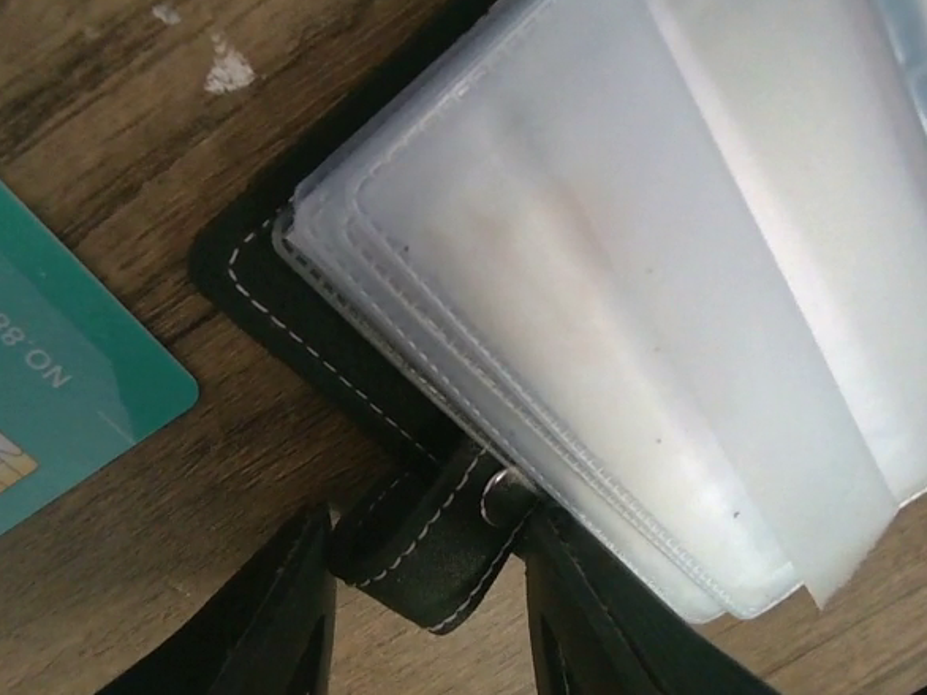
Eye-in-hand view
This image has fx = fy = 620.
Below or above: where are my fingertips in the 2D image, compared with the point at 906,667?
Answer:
above
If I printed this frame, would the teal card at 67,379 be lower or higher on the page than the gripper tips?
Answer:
higher
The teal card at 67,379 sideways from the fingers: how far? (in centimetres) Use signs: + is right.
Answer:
-4.6
